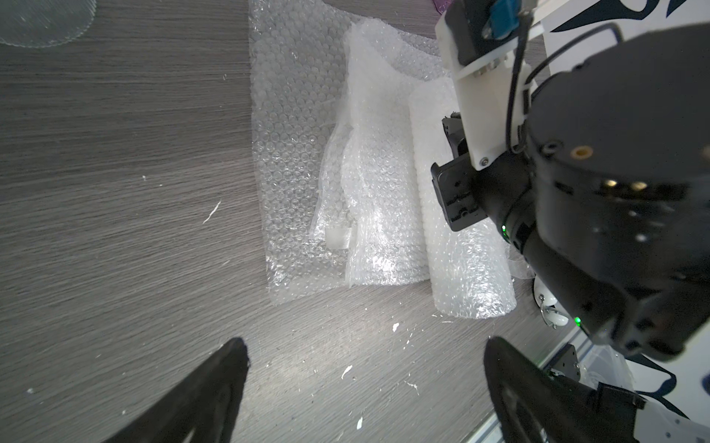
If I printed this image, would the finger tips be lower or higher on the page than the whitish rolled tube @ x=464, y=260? Lower.
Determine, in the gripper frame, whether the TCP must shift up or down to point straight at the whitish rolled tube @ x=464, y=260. Down.
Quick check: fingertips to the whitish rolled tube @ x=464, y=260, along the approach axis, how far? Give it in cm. 15.9cm.
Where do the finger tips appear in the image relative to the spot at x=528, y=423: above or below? Above.
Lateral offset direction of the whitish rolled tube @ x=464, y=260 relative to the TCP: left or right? Right.
